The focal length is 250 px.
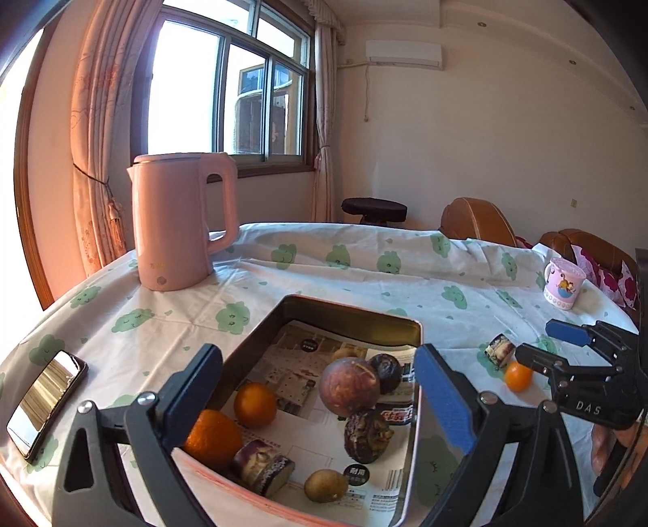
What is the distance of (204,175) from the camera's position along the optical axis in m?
0.33

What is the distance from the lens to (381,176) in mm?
2363

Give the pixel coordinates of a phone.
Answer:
(45, 401)

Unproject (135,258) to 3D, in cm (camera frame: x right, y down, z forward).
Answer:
(-36.6, -3.9, 40.0)

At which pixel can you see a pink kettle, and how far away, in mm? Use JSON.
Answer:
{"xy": [182, 219], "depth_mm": 329}

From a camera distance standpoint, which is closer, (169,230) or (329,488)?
(329,488)

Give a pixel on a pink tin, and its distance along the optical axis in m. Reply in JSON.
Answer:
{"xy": [357, 316], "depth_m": 0.255}

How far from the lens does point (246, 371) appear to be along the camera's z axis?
213 mm

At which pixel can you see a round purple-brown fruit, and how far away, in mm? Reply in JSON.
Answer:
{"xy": [350, 389], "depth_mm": 162}

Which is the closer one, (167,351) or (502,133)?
(167,351)

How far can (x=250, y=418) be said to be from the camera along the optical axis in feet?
0.50

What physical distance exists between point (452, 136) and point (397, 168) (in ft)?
2.27

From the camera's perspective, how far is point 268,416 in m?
0.16

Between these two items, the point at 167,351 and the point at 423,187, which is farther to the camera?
the point at 423,187

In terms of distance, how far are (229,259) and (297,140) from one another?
207.2cm

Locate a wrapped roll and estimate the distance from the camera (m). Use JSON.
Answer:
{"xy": [263, 466], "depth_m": 0.112}

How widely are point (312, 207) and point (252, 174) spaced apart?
970 millimetres

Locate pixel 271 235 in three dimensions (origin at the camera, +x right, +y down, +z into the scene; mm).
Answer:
(-85, -78, 453)

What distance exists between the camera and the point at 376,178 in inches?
94.15

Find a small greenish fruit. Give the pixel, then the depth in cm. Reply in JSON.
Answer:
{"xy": [326, 485], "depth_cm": 10.4}

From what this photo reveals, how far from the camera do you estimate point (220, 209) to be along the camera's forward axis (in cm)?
133.4

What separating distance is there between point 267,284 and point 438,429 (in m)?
0.30

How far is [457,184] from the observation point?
6.781 ft
